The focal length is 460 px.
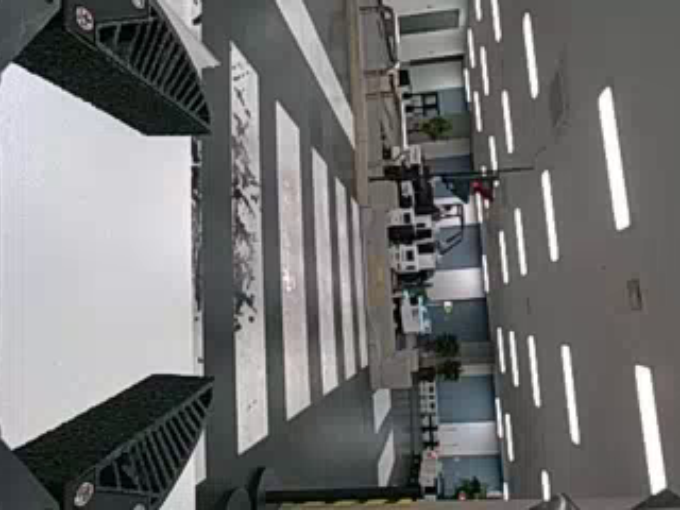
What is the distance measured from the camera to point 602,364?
457.4 centimetres

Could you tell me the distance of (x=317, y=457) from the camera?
367.4cm

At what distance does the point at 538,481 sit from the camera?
26.866ft

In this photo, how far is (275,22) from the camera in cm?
347.8

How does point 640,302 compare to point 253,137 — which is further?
point 640,302

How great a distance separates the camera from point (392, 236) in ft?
31.562

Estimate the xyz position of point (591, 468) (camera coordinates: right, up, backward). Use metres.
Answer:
(2.986, -2.542, -5.196)

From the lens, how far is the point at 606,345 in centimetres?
443.7

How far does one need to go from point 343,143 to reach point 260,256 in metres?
3.281

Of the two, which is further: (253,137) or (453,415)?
(453,415)

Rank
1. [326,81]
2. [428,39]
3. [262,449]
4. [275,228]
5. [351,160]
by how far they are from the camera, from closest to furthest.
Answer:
[262,449], [275,228], [326,81], [351,160], [428,39]

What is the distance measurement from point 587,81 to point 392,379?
444.0 centimetres

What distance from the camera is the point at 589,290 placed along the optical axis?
4.809m

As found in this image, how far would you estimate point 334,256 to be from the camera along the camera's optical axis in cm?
481.8

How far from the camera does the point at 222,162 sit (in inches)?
97.11

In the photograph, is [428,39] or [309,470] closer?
[309,470]

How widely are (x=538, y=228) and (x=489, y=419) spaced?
7.441 meters

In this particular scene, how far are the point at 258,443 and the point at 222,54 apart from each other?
7.053 feet

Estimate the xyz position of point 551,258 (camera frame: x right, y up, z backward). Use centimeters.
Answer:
(303.6, -4.6, -636.6)

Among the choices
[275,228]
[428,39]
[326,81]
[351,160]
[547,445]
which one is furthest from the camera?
[428,39]

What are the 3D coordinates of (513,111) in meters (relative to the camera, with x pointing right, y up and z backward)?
(3.123, 2.591, -8.035)

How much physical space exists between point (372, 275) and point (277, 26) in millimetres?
4245

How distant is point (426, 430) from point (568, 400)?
765.0 centimetres
